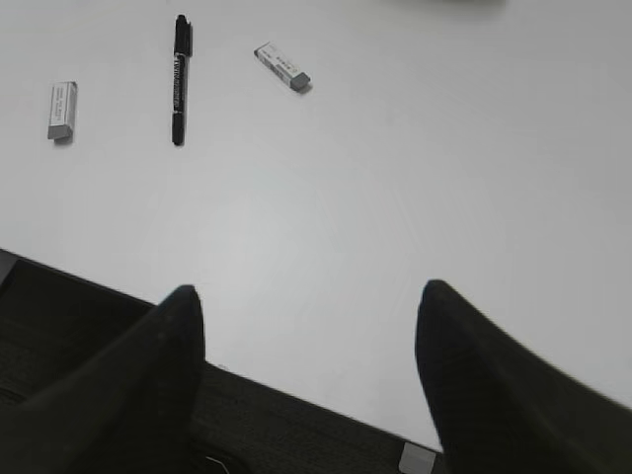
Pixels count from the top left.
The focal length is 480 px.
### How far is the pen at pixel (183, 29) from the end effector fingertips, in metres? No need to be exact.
0.39

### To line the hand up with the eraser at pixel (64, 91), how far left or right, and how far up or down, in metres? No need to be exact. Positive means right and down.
(-0.20, +0.00)

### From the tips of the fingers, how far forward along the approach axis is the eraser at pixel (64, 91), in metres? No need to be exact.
0.32

